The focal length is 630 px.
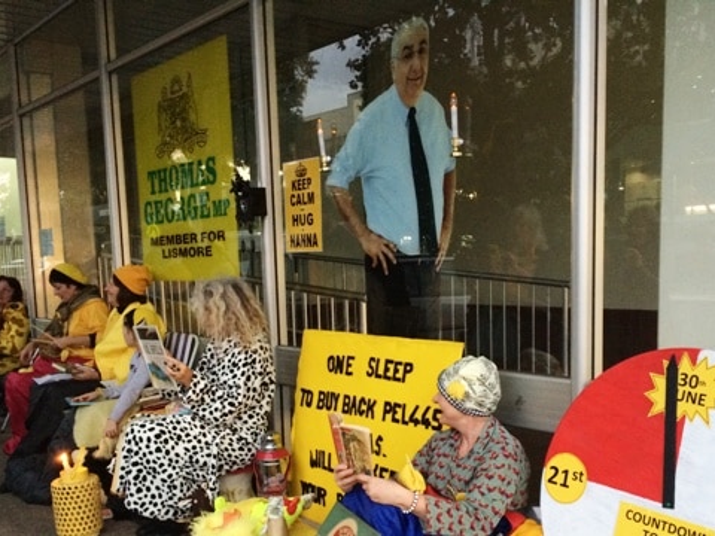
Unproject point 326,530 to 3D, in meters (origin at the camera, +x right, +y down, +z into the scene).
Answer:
(-0.10, 0.91, 2.18)

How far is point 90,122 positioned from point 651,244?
4736 millimetres

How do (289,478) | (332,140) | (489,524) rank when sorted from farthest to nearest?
(332,140), (289,478), (489,524)

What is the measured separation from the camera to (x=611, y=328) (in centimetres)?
224

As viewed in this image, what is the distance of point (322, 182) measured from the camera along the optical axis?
341 cm

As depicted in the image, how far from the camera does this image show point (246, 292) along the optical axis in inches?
125

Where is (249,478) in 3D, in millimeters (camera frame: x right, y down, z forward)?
(-532, 1044, 3149)

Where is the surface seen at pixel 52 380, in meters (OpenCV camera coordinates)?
(-1.96, 0.73, 4.17)

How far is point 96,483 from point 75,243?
3.68 metres

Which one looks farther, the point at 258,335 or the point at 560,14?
the point at 560,14

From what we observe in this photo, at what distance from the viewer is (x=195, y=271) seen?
4.23 m

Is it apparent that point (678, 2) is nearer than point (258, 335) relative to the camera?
Yes

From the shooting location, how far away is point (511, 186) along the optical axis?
6.50 metres

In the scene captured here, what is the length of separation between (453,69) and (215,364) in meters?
2.81

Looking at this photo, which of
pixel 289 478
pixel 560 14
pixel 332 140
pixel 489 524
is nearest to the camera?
pixel 489 524

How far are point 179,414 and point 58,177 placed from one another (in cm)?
441

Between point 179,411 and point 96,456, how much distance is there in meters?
0.73

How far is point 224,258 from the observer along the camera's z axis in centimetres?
397

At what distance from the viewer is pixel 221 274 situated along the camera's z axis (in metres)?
4.00

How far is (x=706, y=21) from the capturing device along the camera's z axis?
2.09 metres

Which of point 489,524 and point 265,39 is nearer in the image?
point 489,524

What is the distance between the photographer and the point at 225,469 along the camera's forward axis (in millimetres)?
3065

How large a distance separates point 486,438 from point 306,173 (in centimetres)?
193
